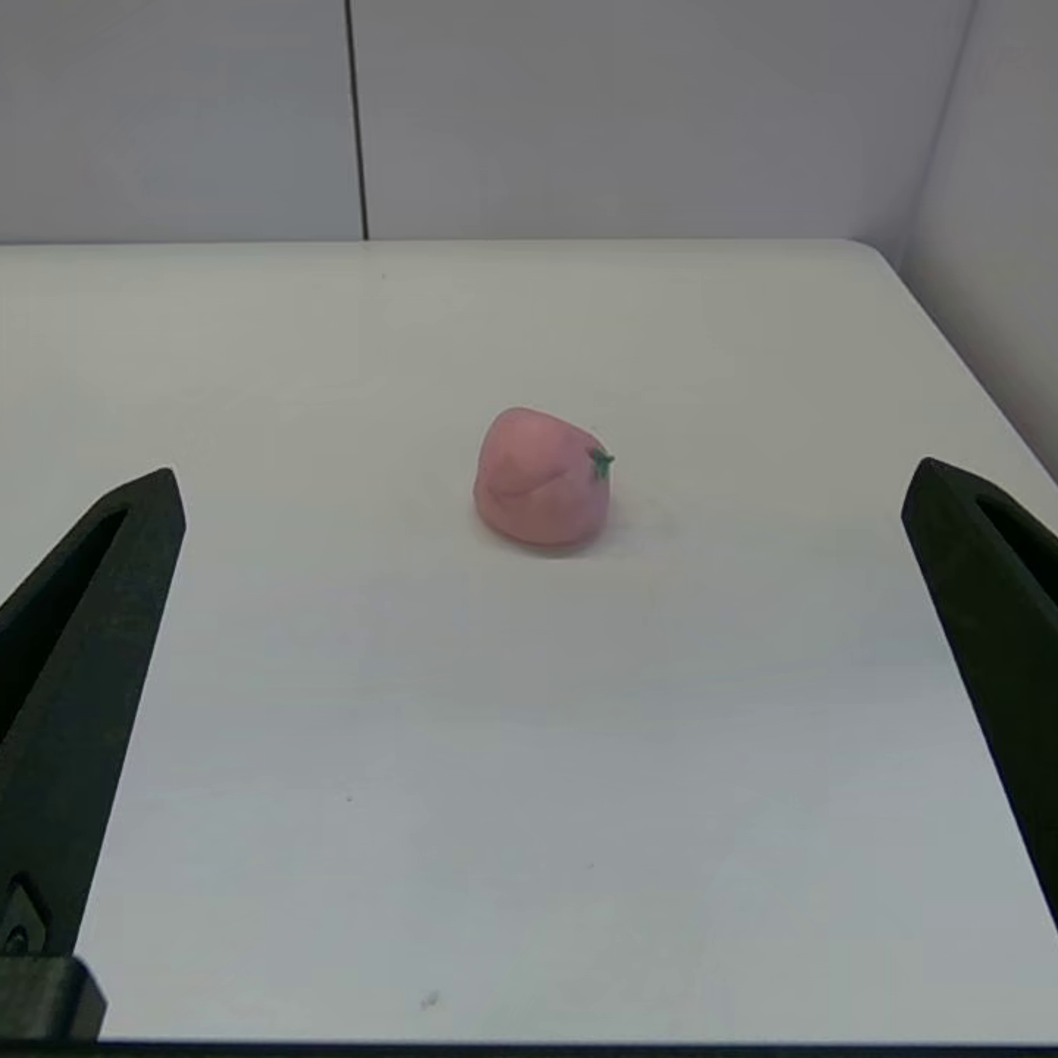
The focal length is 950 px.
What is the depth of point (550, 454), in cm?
37.5
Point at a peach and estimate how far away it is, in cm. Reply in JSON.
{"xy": [542, 481], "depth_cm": 37.5}
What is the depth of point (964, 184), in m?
0.56
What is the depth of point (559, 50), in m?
0.57
